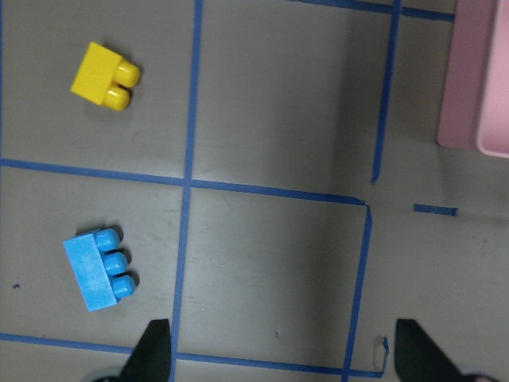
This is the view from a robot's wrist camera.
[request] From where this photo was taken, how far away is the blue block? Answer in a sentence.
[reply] I'd estimate 17.9 inches.
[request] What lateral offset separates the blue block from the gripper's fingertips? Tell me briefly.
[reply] Best guess: 8.3 inches to the left.
